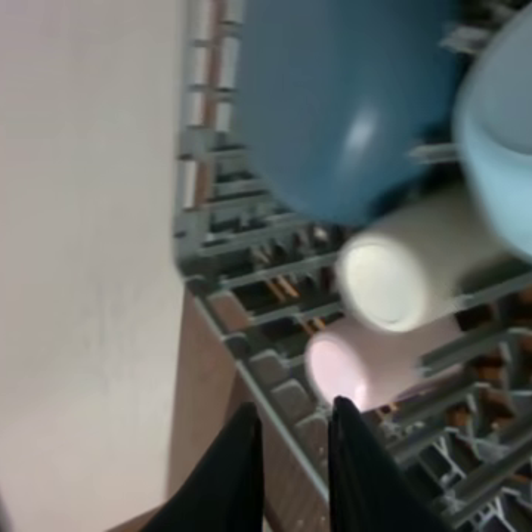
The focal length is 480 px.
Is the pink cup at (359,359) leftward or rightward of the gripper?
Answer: right
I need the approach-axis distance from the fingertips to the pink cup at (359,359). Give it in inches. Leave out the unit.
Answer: 6.6
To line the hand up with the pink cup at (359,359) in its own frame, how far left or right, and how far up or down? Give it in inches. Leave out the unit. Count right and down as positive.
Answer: (1.7, 4.0)
